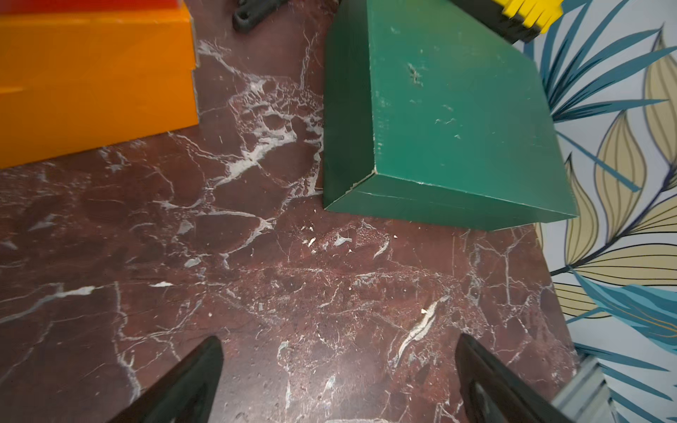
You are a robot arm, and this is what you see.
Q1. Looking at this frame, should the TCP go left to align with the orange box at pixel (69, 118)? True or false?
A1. true

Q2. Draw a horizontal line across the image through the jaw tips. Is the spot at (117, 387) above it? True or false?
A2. false

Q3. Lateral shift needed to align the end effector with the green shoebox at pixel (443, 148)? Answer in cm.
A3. 10.2 cm to the right

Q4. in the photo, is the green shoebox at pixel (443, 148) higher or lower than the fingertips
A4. higher

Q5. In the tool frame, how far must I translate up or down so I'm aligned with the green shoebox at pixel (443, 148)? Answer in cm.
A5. 3.4 cm up

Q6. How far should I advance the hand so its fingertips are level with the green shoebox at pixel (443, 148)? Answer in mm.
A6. approx. 169 mm

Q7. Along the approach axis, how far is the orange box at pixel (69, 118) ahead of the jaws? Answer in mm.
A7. approx. 116 mm

